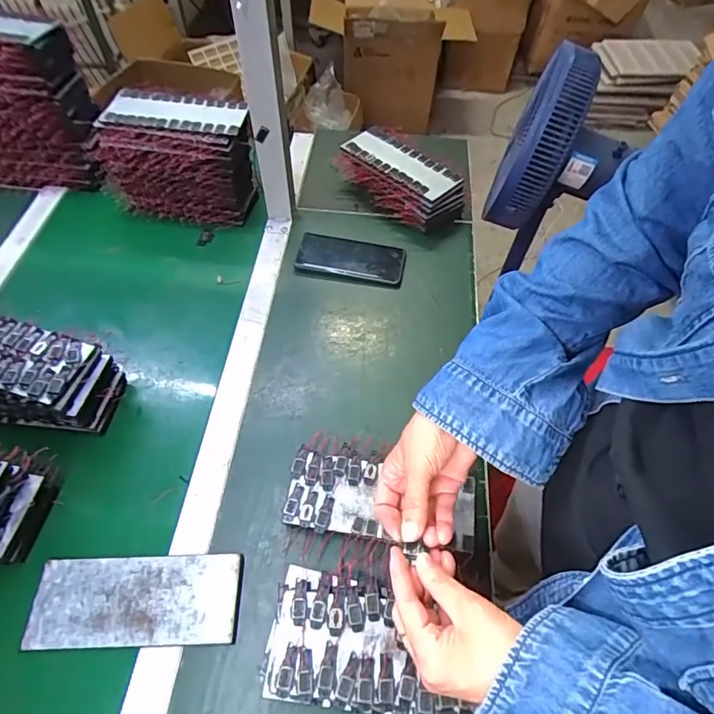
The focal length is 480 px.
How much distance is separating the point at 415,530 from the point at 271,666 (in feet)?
0.613

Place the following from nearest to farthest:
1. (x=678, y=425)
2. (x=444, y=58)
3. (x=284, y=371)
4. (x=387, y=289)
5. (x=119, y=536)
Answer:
(x=678, y=425) < (x=119, y=536) < (x=284, y=371) < (x=387, y=289) < (x=444, y=58)

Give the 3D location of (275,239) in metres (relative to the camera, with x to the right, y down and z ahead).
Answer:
(-0.130, -0.188, 0.759)

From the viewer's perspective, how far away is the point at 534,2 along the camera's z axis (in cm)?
217.8

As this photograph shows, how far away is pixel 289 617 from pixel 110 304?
1.576 feet

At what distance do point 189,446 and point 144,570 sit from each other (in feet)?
0.455

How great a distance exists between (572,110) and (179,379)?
71.2cm

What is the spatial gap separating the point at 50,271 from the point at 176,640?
21.81 inches

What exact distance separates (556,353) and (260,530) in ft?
1.159

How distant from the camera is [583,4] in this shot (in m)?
2.097

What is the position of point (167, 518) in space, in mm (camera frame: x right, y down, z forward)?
(-211, 180, 529)

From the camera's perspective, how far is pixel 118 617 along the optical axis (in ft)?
1.519

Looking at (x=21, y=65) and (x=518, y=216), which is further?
(x=518, y=216)

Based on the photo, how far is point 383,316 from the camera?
0.677 meters

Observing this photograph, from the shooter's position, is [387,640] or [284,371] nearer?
[387,640]

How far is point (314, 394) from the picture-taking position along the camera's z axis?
618 mm

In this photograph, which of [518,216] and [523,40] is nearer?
[518,216]

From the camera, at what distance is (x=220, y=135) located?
0.669m

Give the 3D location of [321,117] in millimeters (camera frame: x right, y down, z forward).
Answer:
(-148, -986, 1957)

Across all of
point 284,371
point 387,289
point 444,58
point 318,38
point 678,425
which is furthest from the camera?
point 444,58

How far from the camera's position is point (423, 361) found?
0.648 metres

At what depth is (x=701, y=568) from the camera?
0.183 m

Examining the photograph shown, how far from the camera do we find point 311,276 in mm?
707
